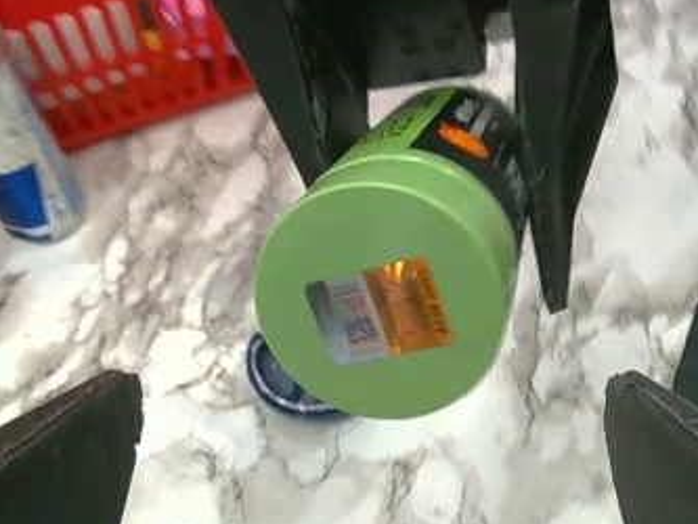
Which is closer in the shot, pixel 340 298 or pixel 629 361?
pixel 340 298

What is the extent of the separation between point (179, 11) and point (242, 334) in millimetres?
201

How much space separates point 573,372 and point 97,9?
33.9 cm

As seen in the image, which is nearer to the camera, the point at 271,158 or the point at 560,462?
the point at 560,462

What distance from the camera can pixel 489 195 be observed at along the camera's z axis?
16.5 centimetres

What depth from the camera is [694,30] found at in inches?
24.14

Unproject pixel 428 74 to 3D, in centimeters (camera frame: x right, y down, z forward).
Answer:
(2.5, -5.8, 25.6)

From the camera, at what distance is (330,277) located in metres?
0.157

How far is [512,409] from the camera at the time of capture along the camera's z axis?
434 mm

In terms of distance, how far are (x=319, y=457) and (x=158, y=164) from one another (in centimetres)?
24.1

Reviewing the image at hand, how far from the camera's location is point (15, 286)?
50.4cm

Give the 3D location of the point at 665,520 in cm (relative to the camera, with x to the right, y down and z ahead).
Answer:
(4.5, 3.7, 11.3)

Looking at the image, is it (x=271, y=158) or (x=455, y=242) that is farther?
(x=271, y=158)

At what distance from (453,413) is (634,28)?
1.168ft

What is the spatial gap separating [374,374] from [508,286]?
33mm

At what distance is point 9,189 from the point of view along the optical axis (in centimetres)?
48.2

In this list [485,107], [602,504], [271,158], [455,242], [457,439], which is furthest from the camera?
[271,158]

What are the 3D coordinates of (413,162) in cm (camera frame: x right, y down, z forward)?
(1.3, -1.9, 16.0)

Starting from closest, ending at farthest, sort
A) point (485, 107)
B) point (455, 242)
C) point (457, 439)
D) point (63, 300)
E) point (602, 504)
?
point (455, 242) → point (485, 107) → point (602, 504) → point (457, 439) → point (63, 300)

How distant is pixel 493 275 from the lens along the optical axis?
0.148 m

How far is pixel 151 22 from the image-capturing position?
508 millimetres

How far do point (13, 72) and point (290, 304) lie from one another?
343 mm

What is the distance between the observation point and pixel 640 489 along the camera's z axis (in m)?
0.125
